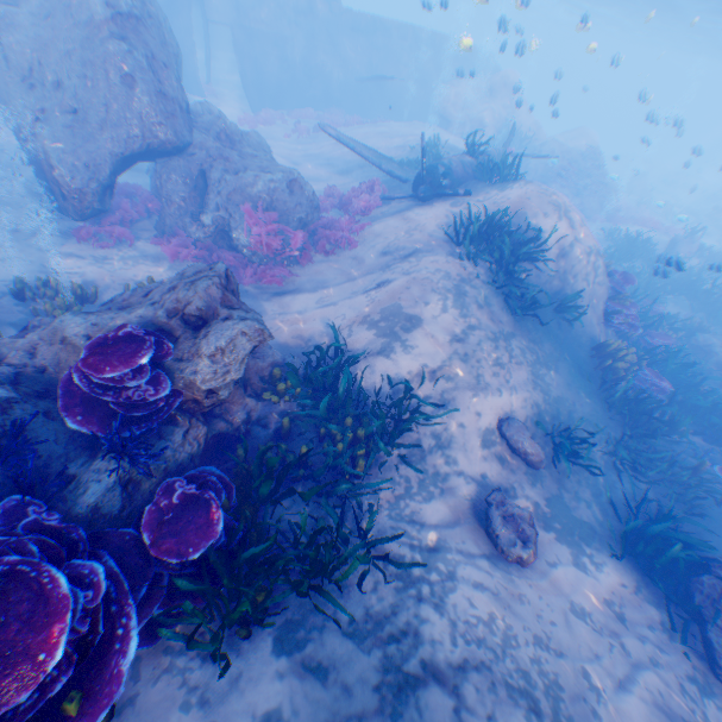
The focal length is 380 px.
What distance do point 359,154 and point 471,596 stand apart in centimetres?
1563

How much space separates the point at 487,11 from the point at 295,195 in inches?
3934

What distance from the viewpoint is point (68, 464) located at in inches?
175

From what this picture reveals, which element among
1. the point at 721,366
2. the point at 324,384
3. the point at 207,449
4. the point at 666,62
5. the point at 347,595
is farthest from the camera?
the point at 666,62

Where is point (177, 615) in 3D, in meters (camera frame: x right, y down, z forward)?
(-2.05, 2.85, 4.21)

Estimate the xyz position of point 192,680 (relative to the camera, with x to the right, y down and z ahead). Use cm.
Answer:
(-172, 325, 381)

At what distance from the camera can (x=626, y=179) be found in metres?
44.5

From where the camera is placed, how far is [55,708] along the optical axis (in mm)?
2943

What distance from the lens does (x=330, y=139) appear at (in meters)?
22.8

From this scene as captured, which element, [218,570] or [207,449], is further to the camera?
[207,449]

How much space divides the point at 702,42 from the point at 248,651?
63905mm

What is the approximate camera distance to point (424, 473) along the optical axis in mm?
7298

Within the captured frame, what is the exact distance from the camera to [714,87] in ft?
263

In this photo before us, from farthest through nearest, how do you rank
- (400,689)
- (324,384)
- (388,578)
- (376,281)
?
(376,281) > (324,384) > (388,578) > (400,689)

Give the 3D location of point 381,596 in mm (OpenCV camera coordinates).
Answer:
(269, 3162, 5073)

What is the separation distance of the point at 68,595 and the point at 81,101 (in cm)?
1241

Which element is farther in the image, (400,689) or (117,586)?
(400,689)

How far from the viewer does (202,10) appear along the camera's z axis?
23325 millimetres

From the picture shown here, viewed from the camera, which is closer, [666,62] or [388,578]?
[388,578]

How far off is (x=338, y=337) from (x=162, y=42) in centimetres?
1121

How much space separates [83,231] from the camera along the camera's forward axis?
10292 mm

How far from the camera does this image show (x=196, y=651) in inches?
160

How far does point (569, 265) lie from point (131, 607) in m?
12.6
